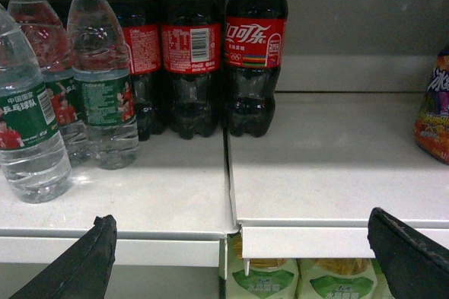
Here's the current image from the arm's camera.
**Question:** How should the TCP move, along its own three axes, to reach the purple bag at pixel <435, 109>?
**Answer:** right by 0.268 m, then down by 0.075 m, then forward by 0.283 m

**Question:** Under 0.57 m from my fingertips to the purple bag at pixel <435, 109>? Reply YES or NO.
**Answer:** YES

